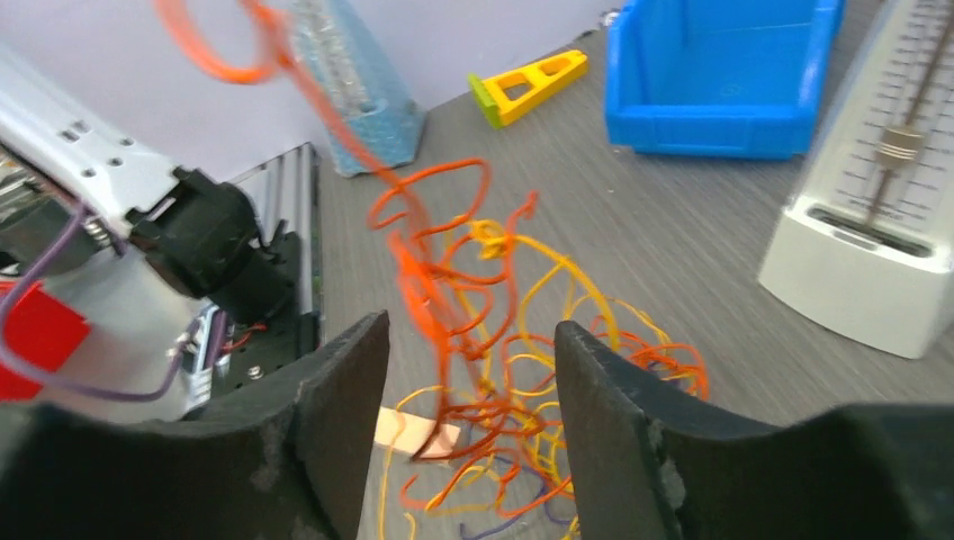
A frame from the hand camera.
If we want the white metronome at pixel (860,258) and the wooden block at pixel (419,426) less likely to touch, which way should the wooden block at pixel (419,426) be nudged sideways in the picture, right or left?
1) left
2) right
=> 1
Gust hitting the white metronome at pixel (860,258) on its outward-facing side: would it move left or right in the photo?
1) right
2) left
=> 2
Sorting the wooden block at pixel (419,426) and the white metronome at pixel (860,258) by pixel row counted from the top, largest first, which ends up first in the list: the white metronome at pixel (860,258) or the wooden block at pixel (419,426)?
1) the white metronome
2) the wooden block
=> 2
